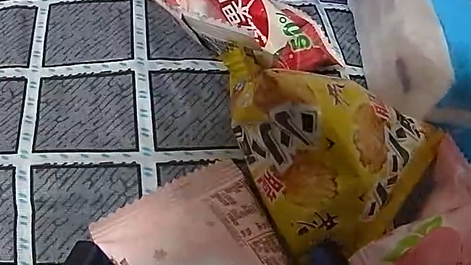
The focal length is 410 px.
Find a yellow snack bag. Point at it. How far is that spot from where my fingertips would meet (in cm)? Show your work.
Where the fingertips would meet: at (204, 252), depth ≈ 13.1 cm
Yellow snack bag: at (334, 162), depth ≈ 9.6 cm
Forward = object depth − fingertip depth = 9.6 − 13.1 = -3.5 cm
Right of the fingertips ≈ 3.2 cm
Down from the fingertips ≈ -3.1 cm
Straight-line distance = √(forward² + right² + down²) = √((-3.5)² + 3.2² + (-3.1)²) = 5.7 cm
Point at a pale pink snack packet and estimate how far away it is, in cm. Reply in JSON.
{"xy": [198, 246], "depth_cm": 9.9}
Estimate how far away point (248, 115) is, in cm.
9.8
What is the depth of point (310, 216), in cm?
10.2
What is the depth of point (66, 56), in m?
0.15
